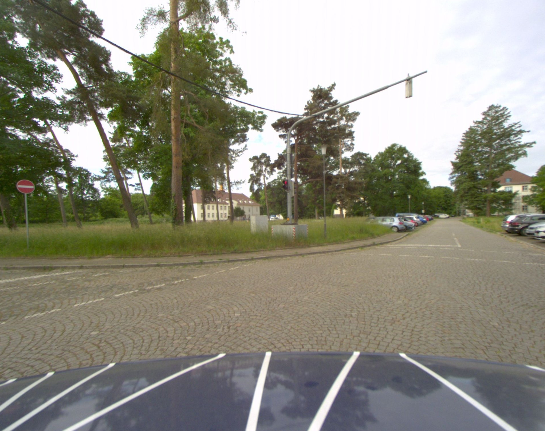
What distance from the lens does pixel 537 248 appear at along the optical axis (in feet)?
41.0

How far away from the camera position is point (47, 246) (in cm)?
1099

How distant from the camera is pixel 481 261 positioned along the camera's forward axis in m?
8.98

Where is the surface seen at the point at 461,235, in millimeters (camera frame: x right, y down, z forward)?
(13796, 1474, 19242)

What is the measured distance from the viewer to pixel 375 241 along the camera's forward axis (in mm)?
15982

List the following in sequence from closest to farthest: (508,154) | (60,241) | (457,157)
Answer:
1. (60,241)
2. (508,154)
3. (457,157)

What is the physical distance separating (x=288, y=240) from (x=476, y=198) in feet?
263

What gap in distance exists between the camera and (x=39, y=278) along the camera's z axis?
26.4 feet

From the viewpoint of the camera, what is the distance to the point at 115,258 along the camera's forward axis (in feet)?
34.0

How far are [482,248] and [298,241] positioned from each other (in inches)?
341

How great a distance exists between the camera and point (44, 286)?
688cm

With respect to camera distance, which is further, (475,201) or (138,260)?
(475,201)

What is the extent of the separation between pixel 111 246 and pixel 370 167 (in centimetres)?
6920

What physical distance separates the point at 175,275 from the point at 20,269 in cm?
590

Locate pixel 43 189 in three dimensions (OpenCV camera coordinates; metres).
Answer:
(-15.19, -1.72, 17.13)

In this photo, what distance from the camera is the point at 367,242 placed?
15.2m

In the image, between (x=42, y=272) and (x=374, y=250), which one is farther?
(x=374, y=250)

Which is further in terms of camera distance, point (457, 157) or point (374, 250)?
point (457, 157)

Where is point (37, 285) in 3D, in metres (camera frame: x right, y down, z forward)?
(-6.50, 1.94, 7.05)

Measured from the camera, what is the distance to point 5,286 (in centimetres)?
701

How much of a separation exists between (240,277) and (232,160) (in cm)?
718

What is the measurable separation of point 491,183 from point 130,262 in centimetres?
8746

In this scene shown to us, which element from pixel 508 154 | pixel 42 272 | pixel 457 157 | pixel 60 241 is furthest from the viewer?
pixel 457 157
